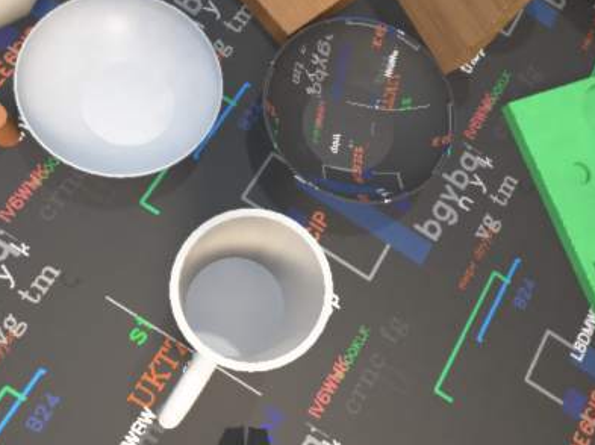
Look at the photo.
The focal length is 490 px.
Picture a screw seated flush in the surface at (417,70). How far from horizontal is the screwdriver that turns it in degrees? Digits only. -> 42
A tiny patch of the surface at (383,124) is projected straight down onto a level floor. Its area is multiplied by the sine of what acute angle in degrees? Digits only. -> 90
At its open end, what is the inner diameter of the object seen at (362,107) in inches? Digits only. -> 4.7
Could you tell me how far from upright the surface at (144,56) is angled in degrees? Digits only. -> 61
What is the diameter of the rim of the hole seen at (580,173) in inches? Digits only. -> 0.6
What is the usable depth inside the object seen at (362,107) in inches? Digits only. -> 1.1
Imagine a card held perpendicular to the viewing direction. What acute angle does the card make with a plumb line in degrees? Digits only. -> 72
